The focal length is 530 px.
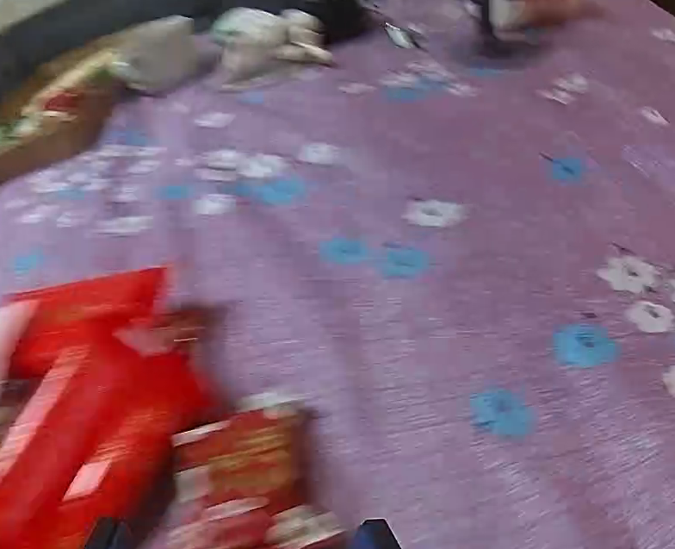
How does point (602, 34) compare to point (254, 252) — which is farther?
point (602, 34)

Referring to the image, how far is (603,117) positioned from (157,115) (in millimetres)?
361

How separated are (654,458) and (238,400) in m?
0.157

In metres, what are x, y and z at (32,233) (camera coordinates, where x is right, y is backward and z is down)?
(-0.222, -0.348, -0.039)

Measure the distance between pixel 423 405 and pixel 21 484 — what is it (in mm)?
144

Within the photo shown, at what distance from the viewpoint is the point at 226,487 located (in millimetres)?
148

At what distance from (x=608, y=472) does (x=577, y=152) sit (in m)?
0.196

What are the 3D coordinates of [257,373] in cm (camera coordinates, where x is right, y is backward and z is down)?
(-3.2, -20.9, 4.0)

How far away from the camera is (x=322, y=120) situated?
1.196ft

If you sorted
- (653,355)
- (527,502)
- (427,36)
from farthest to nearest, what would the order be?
(427,36) → (653,355) → (527,502)

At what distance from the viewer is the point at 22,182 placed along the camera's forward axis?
0.438 meters

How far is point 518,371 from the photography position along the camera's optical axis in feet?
0.613

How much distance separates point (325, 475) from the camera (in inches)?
6.66

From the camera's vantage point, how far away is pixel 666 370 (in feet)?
0.570

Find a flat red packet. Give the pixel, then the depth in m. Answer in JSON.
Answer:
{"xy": [240, 490], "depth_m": 0.148}

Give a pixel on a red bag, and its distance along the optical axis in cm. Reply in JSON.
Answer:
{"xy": [85, 456], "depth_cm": 15.8}

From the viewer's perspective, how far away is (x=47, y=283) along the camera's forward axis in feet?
0.963

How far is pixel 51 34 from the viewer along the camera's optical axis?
1.321 metres

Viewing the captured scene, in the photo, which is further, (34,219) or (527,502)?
(34,219)
